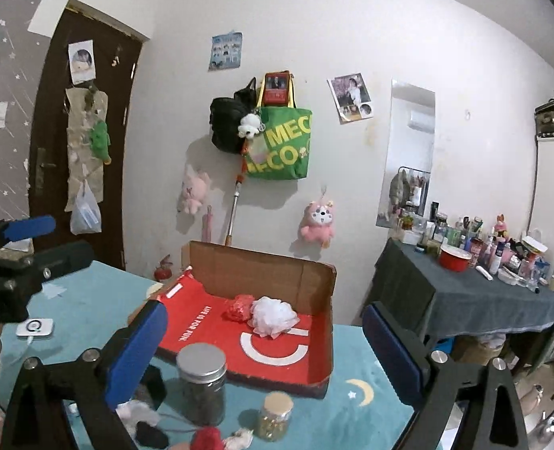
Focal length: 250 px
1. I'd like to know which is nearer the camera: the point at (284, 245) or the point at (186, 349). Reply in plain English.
I'd say the point at (186, 349).
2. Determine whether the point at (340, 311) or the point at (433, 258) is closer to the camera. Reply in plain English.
Pretty sure it's the point at (433, 258).
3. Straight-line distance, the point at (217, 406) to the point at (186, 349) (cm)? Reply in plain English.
About 8.9 cm apart.
